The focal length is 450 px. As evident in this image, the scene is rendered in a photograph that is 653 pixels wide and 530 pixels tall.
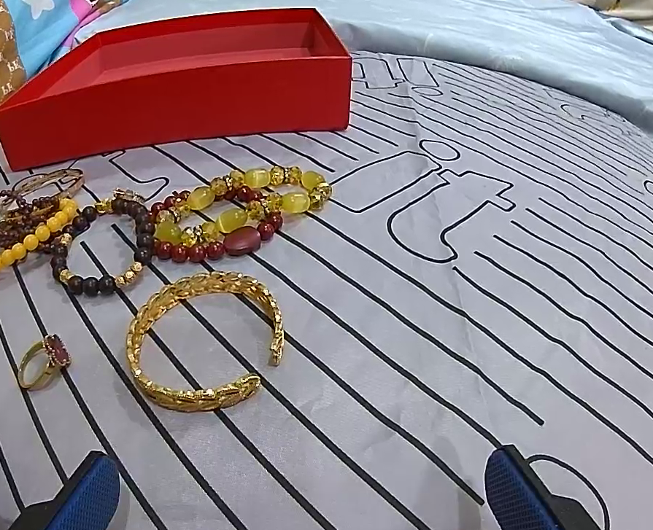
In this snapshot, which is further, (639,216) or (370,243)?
(639,216)

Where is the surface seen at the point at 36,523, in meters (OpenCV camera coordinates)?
(-0.057, 0.049, 0.065)

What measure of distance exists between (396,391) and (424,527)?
0.047 m

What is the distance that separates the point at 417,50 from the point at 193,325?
1.332 ft

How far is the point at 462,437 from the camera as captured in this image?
5.17 inches

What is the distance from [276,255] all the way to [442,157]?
13.3cm

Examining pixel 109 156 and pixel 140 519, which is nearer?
pixel 140 519

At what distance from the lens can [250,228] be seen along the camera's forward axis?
19.8 cm

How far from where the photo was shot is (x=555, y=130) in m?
0.326

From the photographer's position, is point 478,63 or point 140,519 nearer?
point 140,519

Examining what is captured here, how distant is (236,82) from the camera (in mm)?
254

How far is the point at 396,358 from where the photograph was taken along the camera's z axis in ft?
0.507

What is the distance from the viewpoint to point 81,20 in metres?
0.502

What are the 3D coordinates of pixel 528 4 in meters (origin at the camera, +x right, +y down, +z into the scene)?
(0.439, -0.583, 0.800)

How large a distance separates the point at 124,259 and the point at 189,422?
9.4cm

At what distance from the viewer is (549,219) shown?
0.225 metres

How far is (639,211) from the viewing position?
0.791 feet
